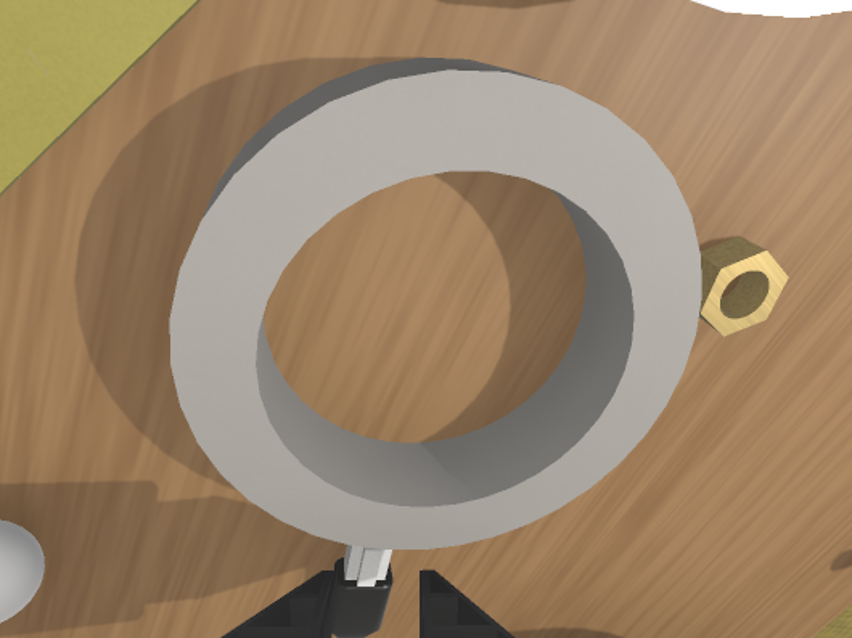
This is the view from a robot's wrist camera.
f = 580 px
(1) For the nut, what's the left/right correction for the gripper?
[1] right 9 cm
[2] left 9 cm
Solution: [1]
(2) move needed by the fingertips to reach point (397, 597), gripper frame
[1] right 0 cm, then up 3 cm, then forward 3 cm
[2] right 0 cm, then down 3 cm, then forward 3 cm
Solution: [2]
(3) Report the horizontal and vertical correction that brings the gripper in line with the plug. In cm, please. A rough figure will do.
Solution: left 1 cm, then down 1 cm
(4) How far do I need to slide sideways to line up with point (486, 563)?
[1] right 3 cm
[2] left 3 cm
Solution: [1]
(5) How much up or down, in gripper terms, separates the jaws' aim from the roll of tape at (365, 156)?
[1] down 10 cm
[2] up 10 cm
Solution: [2]
